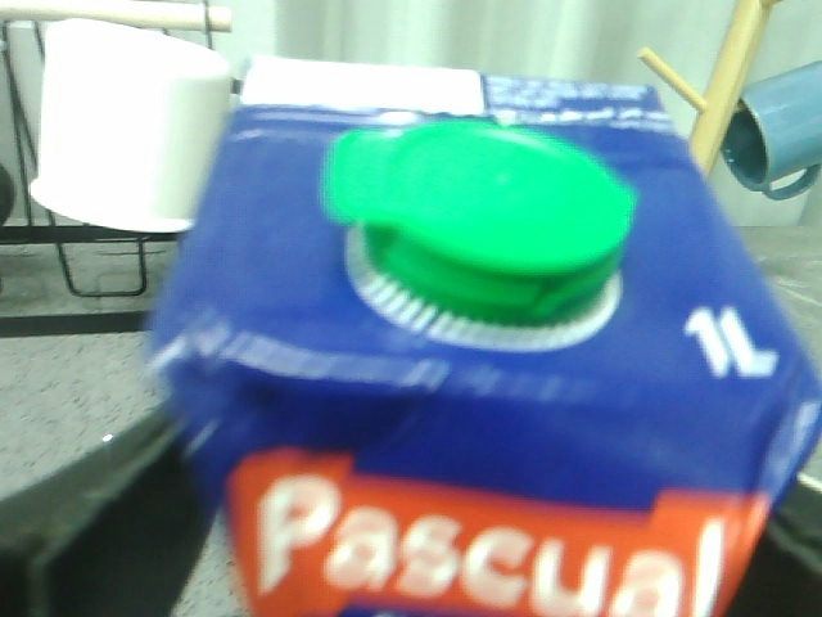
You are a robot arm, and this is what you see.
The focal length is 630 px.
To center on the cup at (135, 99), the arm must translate left.
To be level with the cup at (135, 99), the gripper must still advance 20cm.
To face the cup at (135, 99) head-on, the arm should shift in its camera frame up.
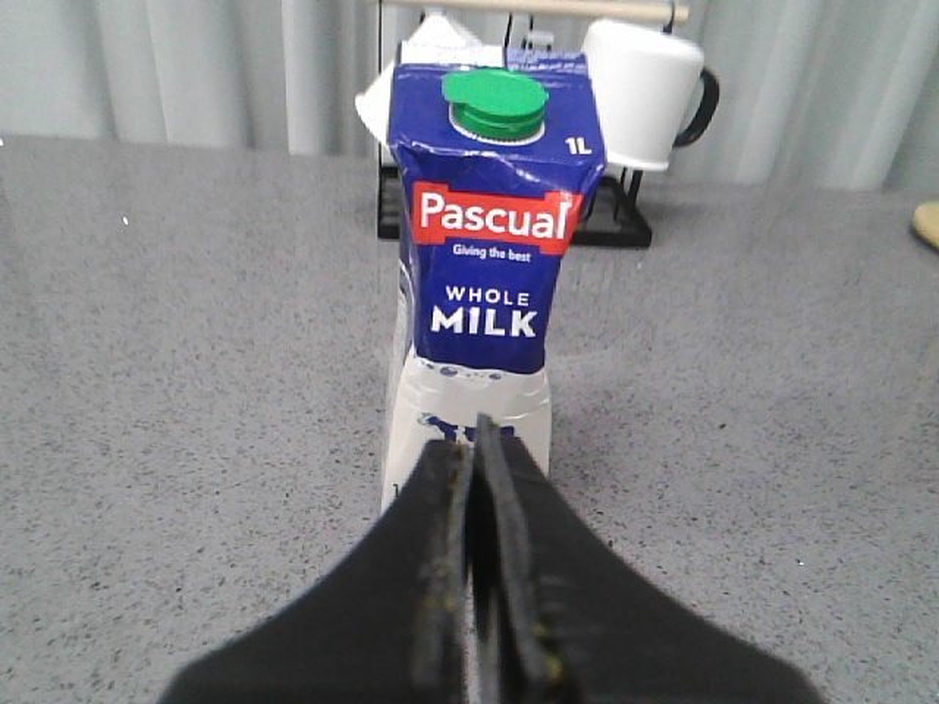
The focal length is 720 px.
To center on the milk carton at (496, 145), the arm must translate right.
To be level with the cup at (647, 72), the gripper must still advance 41cm.
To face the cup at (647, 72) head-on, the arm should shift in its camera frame up.
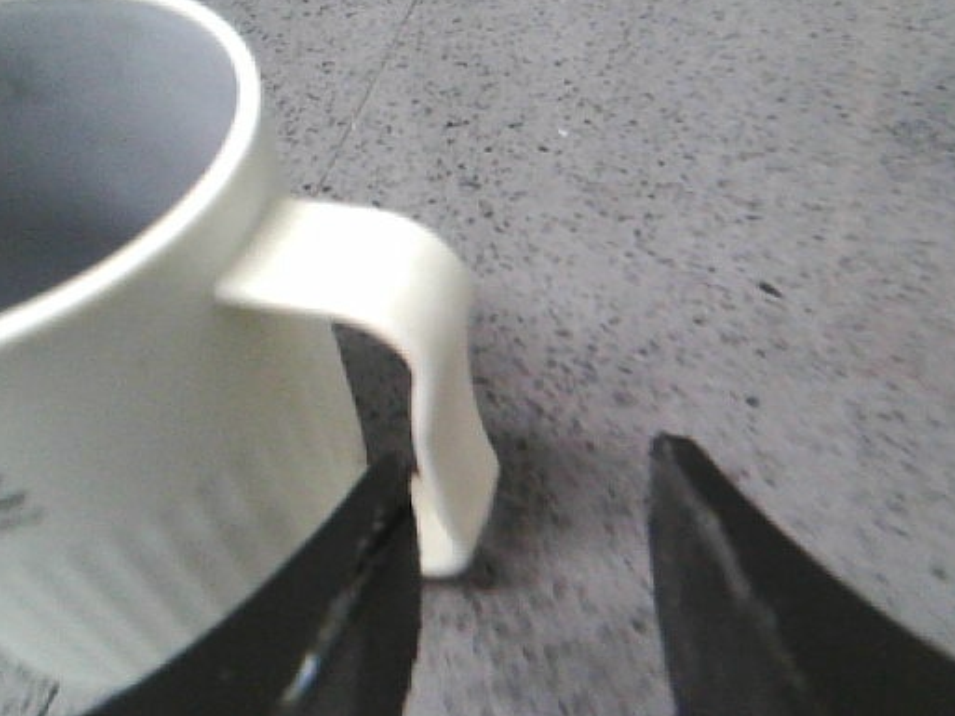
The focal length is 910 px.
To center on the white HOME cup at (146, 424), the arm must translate left.
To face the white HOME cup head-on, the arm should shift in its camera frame up.
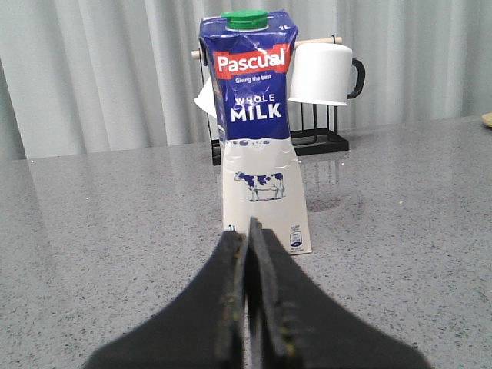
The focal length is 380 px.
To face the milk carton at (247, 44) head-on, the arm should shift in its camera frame up.
